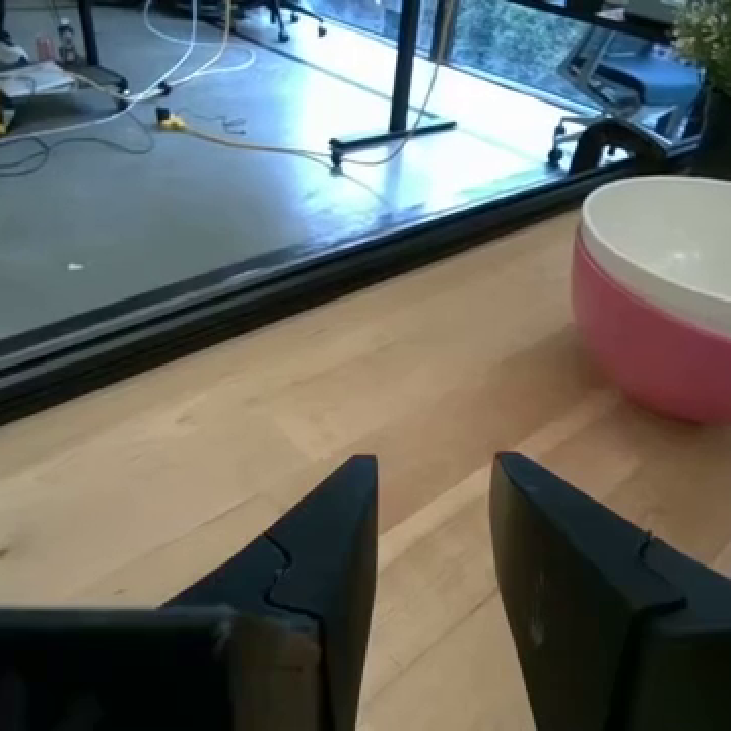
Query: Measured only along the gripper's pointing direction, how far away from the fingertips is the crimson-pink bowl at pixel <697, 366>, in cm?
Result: 18.0
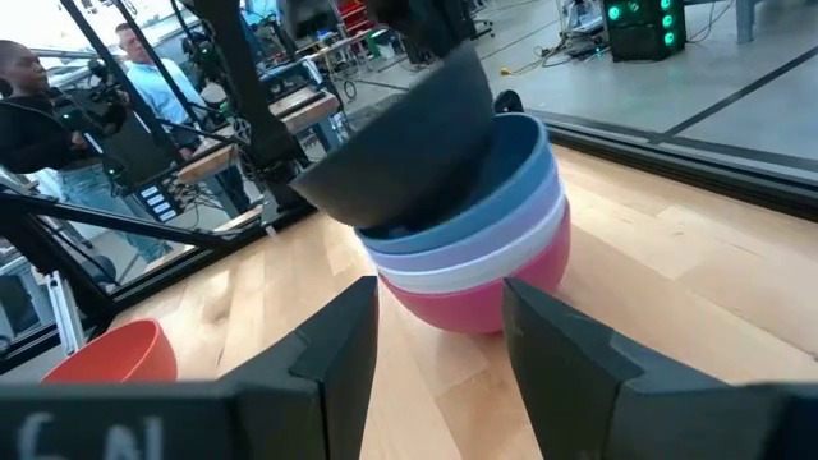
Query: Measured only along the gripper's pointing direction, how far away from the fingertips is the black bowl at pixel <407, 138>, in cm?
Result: 12.1
